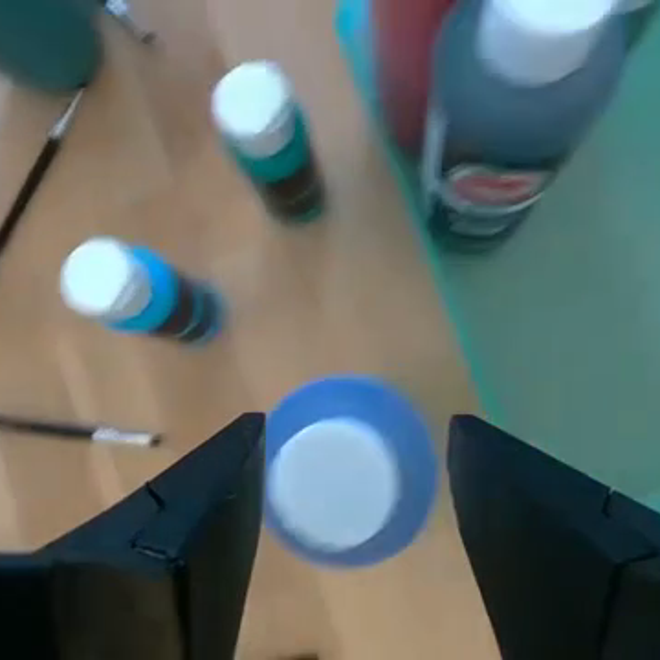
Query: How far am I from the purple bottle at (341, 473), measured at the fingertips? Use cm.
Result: 2.0
